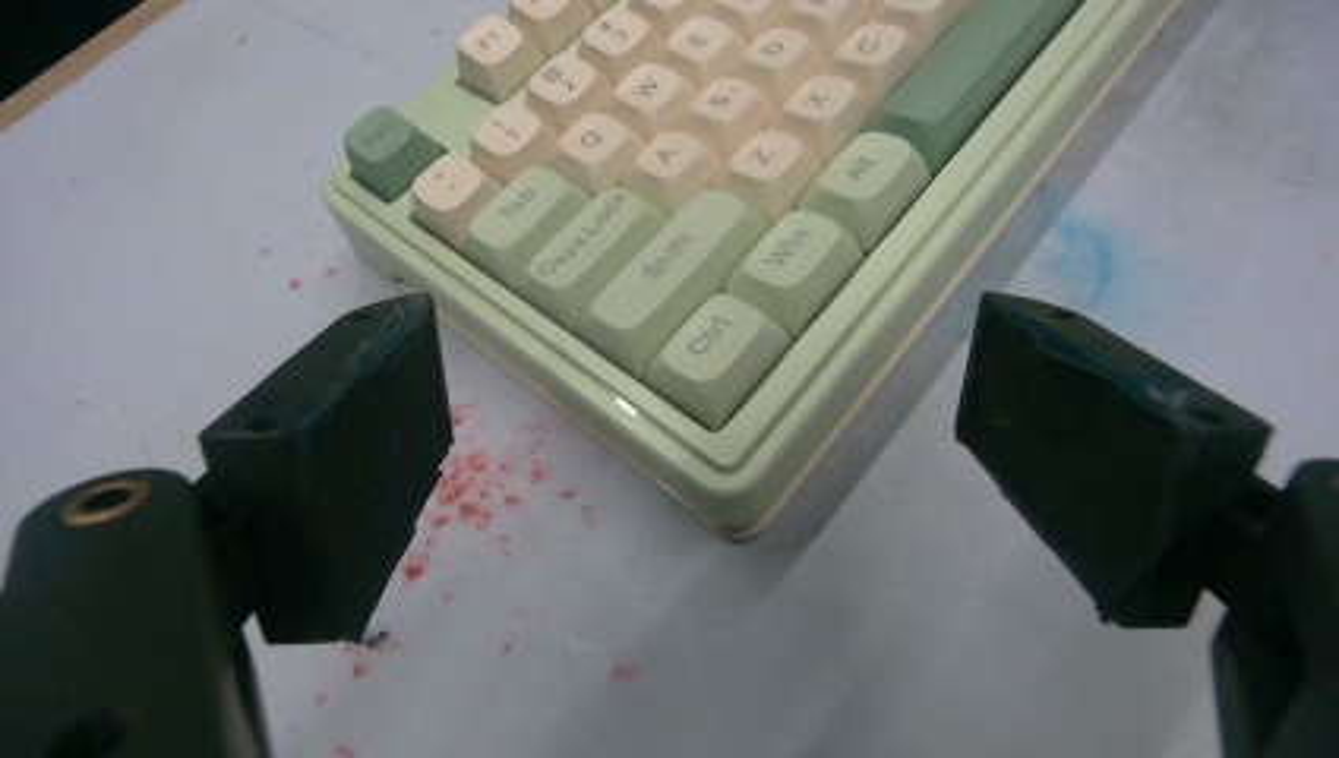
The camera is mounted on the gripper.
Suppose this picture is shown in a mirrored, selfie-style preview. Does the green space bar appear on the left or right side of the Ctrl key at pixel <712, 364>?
left
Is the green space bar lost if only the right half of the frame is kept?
no
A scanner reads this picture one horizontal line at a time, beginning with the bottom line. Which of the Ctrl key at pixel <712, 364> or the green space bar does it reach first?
the Ctrl key
